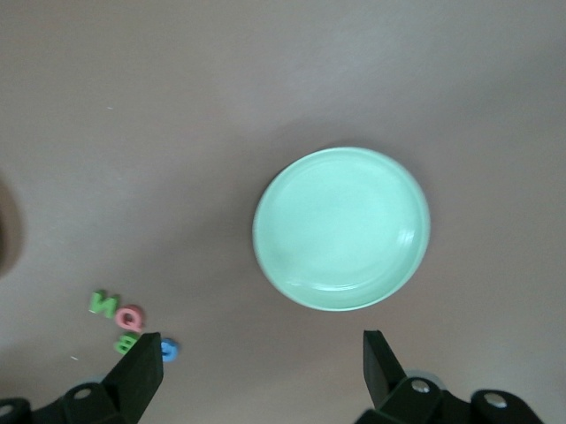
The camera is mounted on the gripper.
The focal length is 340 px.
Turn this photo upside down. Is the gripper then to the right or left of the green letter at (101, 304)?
left

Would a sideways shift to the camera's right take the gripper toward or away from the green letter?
away from

